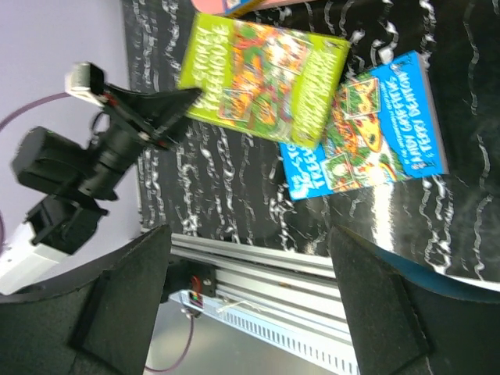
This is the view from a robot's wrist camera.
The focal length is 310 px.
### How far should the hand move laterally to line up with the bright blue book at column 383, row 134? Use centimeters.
right by 14.9 cm

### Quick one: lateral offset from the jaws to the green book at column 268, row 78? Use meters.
right by 0.021 m

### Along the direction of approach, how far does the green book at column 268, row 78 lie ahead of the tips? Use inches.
10.4 in

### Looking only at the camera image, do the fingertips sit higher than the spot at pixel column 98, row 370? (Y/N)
Y

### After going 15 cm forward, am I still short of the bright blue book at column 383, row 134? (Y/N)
Y

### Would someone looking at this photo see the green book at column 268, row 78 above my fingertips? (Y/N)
Y

